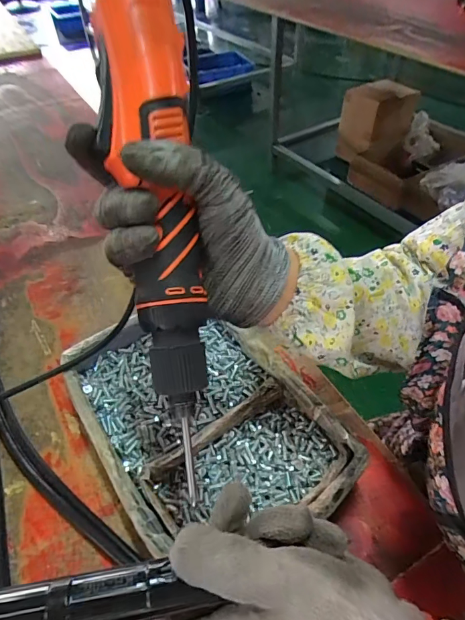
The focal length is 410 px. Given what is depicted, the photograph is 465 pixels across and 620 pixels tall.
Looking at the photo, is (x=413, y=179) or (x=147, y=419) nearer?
(x=147, y=419)

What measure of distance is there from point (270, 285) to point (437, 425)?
0.13m

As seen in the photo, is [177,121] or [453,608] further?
[453,608]

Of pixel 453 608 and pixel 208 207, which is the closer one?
pixel 208 207

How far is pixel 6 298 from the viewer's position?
1.760ft

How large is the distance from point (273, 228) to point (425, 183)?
0.66m

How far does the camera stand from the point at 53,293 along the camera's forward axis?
0.54 meters

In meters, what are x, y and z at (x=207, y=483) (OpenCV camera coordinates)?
(-0.021, 0.145, 0.336)

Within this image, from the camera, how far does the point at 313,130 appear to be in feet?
7.32

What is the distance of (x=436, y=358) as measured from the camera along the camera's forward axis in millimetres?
287

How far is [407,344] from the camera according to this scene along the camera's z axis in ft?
1.04

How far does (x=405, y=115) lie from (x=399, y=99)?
8.9cm

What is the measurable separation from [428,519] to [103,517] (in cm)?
27.7

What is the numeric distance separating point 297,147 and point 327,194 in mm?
301

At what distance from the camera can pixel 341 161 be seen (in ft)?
6.90

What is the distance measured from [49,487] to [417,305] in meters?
0.35

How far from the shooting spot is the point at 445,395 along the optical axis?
23.1 cm

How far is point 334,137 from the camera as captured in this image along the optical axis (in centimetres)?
215.4

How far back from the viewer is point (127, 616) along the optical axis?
217 millimetres

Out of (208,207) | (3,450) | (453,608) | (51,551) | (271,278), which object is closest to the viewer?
(208,207)

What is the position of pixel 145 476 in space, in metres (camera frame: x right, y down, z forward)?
(-0.070, 0.133, 0.321)

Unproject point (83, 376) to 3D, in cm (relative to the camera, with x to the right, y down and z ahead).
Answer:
(-14.5, 6.5, 39.9)

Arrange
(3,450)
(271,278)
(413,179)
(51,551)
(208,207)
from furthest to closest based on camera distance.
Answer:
1. (413,179)
2. (3,450)
3. (51,551)
4. (271,278)
5. (208,207)
